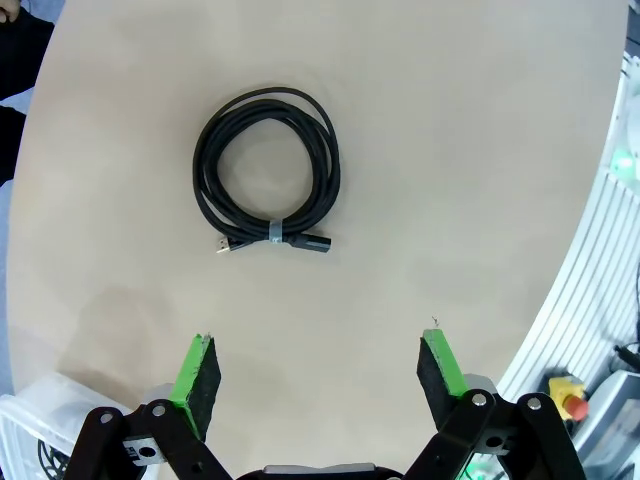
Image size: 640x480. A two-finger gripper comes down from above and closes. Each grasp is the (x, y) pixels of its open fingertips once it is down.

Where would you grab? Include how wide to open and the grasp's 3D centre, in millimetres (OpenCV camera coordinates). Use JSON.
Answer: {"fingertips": [[245, 83], [260, 135]], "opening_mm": 47, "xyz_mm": [-55, -115, 286]}

